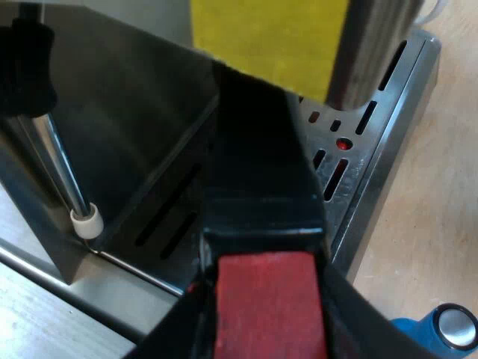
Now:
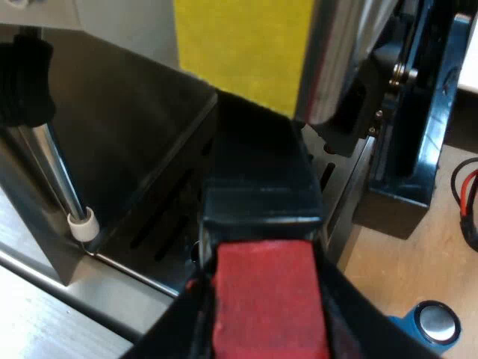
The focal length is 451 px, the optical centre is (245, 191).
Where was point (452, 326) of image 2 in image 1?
[472, 330]
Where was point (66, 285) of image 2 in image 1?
[68, 283]
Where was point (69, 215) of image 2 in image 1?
[72, 211]
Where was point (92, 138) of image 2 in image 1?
[96, 131]
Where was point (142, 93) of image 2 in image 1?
[148, 84]
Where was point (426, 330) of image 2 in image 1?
[446, 335]
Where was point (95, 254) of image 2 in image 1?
[99, 252]
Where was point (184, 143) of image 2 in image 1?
[191, 137]
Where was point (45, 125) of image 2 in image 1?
[46, 115]
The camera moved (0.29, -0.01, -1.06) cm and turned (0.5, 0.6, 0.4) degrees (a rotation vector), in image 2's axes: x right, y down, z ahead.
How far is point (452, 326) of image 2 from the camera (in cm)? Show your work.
Match in image 1: (472, 330)
Lens distortion: small
With the camera's turn undone = (472, 330) rotated by (-0.5, -0.6, -0.4) degrees = (468, 332)
Shift in x = 468 − 452 = 16 px
Pixels from centre = 468 − 245 = 223 px
Depth = (focal length × move right − pixels from centre × move ahead) / shift = (451 × 0.29 − 223 × (-1.06)) / 16 = (130.79 − (-236.38)) / 16 = 367.17 / 16 = 22.9 cm
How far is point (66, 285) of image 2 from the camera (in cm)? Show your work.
Match in image 1: (68, 283)
Lens distortion: small
With the camera's turn undone = (68, 283) rotated by (-0.5, -0.6, -0.4) degrees = (63, 289)
Shift in y = 289 − 285 = 4 px, too small to triangulate
Depth ≈ 24.2 cm
